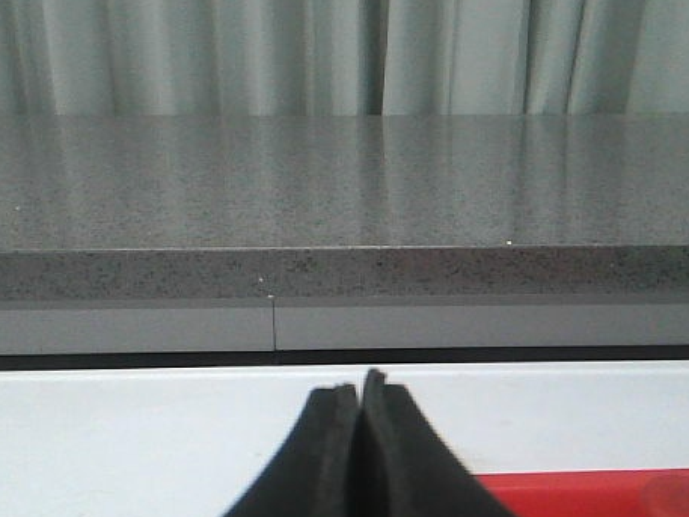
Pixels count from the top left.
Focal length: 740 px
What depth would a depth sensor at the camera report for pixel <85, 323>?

0.572 metres

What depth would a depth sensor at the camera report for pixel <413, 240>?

0.552 metres

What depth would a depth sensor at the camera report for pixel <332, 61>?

1.127 metres

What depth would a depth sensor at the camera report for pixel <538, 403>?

0.518 metres

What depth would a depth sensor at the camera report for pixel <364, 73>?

1.123 metres

